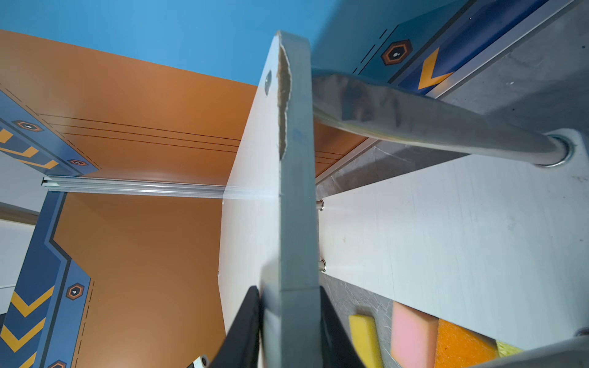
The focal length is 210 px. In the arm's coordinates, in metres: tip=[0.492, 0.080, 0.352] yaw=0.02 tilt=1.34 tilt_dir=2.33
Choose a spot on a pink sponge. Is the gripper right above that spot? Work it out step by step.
Pink sponge: pixel (414, 335)
Where the gripper would land: (574, 275)
Gap right in the image ≈ -0.219 m
Gap up in the image ≈ -0.105 m
Image right, in the arm's axes = (cos(yaw), sin(yaw)) = (cos(0.02), sin(0.02)) = (1.000, 0.020)
Image up, in the arm's axes = (-sin(yaw), cos(yaw)) = (-0.020, 1.000)
Move = gap right * image right + gap up * image up = -0.219 * (1.000, 0.020) + (-0.105) * (-0.020, 1.000) = (-0.217, -0.109) m
Target = tip + move = (0.492, 0.080) + (-0.217, -0.109) = (0.275, -0.029) m
Distance to move = sqrt((-0.217)^2 + (-0.109)^2) = 0.243 m
Lined up (within 0.02 m)? 0.243 >= 0.02, so no
